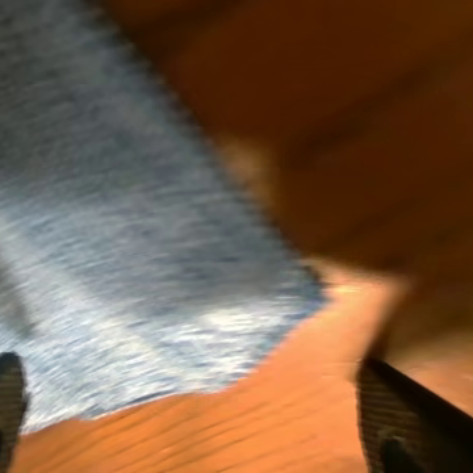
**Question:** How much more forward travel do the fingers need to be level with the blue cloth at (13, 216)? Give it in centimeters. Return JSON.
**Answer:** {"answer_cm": 0.5}

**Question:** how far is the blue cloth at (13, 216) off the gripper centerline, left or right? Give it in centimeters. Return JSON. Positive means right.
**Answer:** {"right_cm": -3.5}

